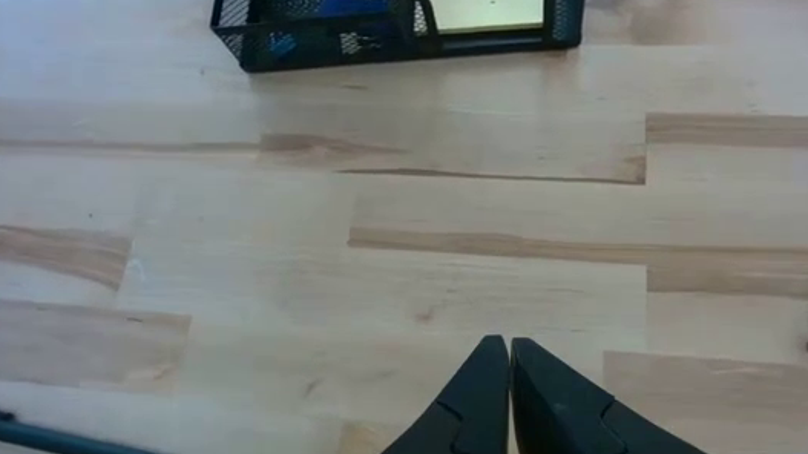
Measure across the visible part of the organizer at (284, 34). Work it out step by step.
Real span ≈ 21.0 cm
Edge pixels: (218, 35), (580, 35)
Span in the image = 580 − 218 = 362 px
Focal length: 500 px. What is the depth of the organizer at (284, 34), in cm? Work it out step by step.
Distance from the camera = focal length × real span / span in the image = 500 × 21.0 / 362 = 29.0 cm
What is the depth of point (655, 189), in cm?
26.3
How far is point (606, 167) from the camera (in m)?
0.269
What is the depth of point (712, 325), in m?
0.241
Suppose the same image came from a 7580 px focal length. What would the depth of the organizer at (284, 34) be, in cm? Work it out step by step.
Distance from the camera = focal length × real span / span in the image = 7580 × 21.0 / 362 = 439.7 cm
